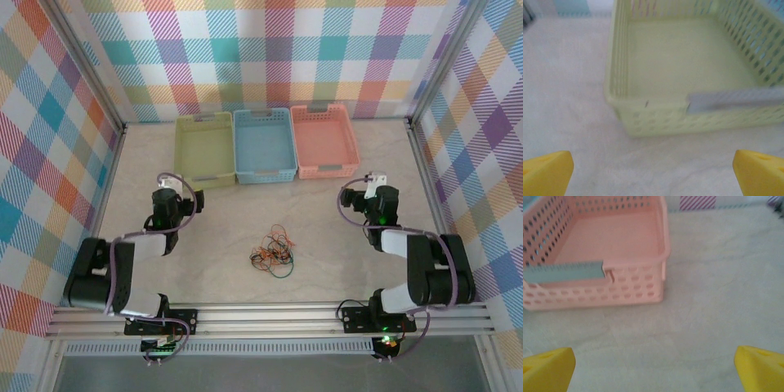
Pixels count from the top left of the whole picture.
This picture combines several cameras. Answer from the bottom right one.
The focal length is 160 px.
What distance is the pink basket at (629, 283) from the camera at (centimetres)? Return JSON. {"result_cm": 17.9}
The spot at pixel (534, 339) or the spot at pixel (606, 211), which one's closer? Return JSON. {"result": "spot at pixel (534, 339)"}
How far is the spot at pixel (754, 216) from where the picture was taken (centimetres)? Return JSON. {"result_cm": 34.0}
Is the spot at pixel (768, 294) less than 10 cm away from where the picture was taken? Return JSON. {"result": false}
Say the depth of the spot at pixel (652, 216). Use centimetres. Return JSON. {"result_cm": 36.5}
